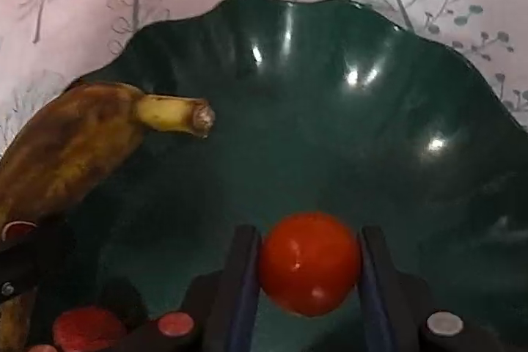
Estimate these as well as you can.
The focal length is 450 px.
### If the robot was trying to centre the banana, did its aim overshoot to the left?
no

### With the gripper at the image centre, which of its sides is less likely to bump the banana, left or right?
right

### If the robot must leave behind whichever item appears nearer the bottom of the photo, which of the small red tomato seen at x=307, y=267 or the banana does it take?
the banana

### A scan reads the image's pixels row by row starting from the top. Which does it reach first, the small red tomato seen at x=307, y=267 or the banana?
the banana

